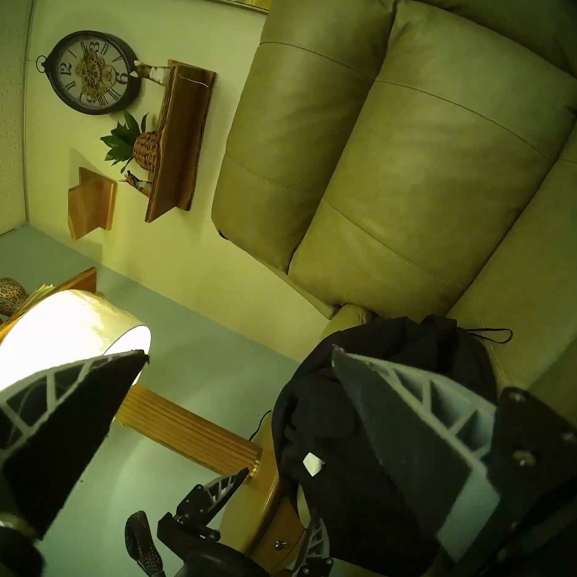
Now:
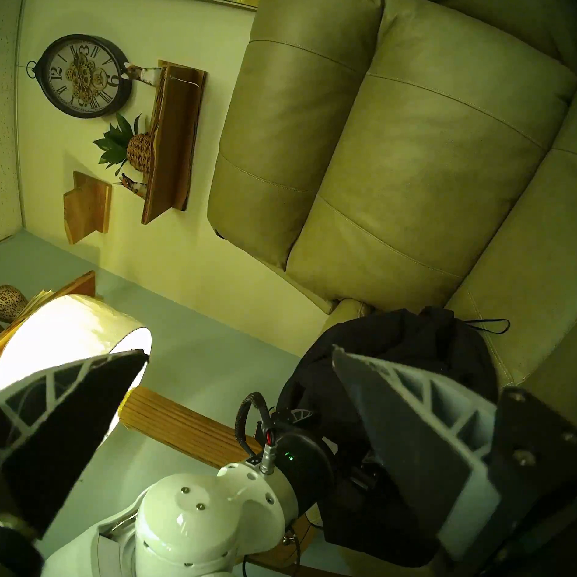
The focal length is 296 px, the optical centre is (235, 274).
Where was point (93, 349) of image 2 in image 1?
[93, 347]
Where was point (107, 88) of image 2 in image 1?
[116, 85]
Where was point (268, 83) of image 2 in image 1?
[277, 85]
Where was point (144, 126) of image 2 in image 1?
[151, 124]
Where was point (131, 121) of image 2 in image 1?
[139, 119]
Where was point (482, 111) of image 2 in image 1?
[490, 120]
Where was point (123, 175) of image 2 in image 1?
[128, 172]
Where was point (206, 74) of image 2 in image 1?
[215, 74]
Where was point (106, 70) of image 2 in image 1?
[116, 67]
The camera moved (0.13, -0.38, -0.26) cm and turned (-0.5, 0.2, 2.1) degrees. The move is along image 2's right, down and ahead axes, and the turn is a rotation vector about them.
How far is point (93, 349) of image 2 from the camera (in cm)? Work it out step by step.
Match in image 1: (93, 347)
Lens distortion: small
Corrected for the turn = (93, 347) rotated by (0.5, -0.2, -2.1) degrees = (95, 350)
Shift in x = 95 − 93 = 2 px, too small to triangulate
Depth by eye ≈ 72.6 cm
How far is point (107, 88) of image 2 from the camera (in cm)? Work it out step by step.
Match in image 1: (116, 85)
Lens distortion: too large to triangulate
Depth by eye ≈ 120.6 cm
